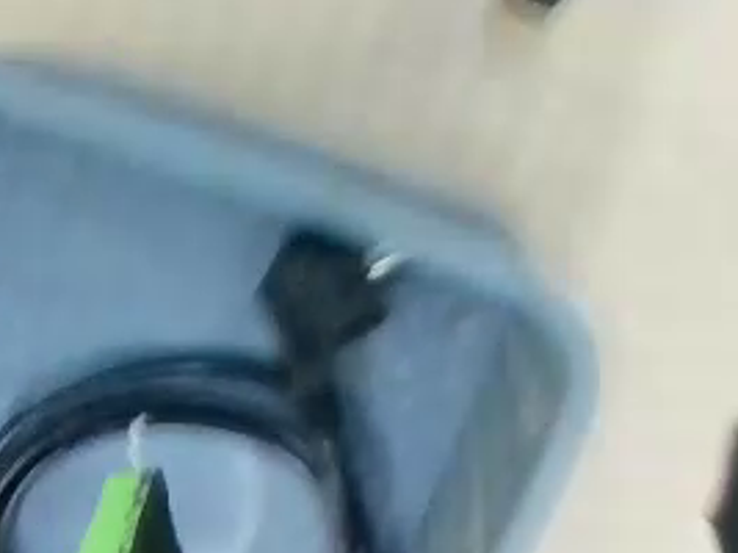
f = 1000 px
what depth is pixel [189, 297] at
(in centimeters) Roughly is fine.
34
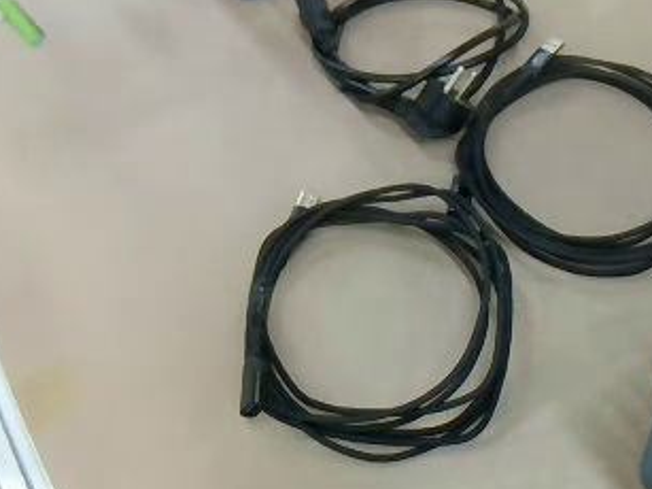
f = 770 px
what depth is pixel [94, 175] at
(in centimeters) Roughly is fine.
57
